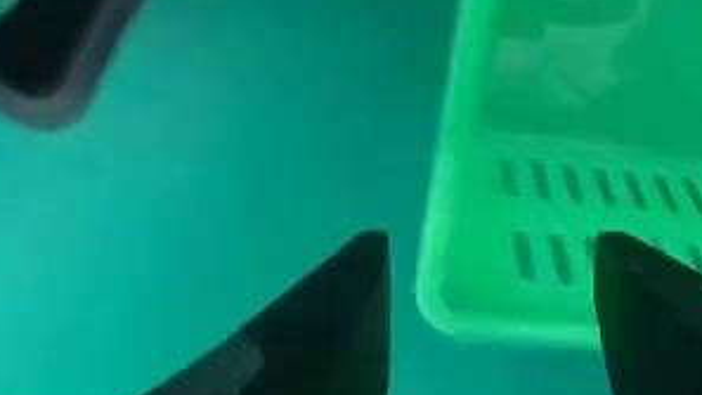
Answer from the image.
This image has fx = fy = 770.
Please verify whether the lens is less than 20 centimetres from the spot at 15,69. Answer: Yes.
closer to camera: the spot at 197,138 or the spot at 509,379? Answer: The spot at 197,138, I think.
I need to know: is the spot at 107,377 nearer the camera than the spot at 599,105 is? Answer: No.
